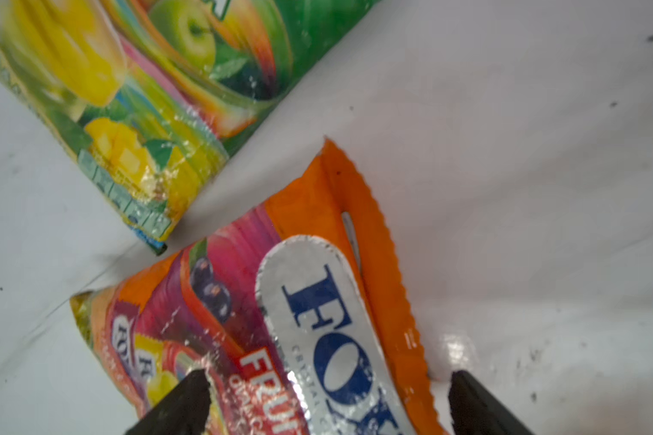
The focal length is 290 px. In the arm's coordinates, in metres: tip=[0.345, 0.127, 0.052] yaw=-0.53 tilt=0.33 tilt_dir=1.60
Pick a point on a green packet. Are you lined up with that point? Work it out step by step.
Green packet: at (125, 69)
Spot straight below the gripper: (328, 389)
Offset right in the picture ≈ -0.074 m
Offset up in the picture ≈ 0.098 m
Picture right, in the arm's axes = (cos(yaw), sin(yaw)) = (cos(-0.53), sin(-0.53)) = (0.863, -0.506)
Picture up, in the arm's axes = (-sin(yaw), cos(yaw)) = (0.506, 0.863)
Move = offset right · picture right + offset up · picture up = -0.074 · (0.863, -0.506) + 0.098 · (0.506, 0.863) = (-0.014, 0.122) m
Goal = tip + move = (0.345, 0.127) + (-0.014, 0.122) = (0.331, 0.249) m
Length of the move = √((-0.014)² + 0.122²) = 0.123 m
Lined up (within 0.02 m)? 0.123 ≥ 0.02, so no
